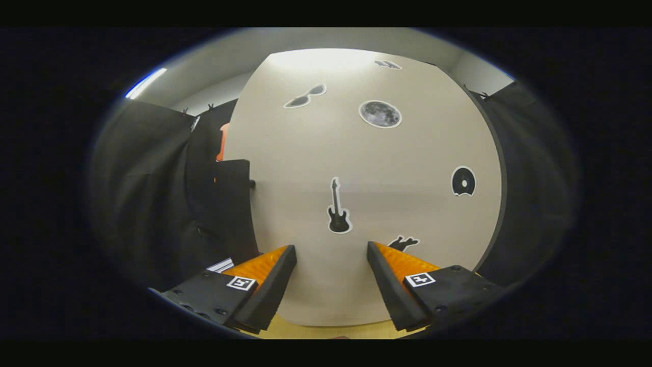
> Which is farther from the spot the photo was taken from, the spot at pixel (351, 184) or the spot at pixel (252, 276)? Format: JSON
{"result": "spot at pixel (351, 184)"}
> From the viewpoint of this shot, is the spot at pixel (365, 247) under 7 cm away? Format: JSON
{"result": false}
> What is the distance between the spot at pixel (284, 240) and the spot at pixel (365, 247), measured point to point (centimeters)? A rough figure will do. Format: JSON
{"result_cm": 8}
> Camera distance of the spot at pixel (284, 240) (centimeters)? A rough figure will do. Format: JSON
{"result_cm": 15}
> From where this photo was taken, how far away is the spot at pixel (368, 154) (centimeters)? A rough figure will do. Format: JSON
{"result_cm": 15}
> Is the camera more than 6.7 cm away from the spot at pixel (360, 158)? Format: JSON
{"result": true}
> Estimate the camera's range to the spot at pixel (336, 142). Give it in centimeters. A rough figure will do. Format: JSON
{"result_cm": 15}
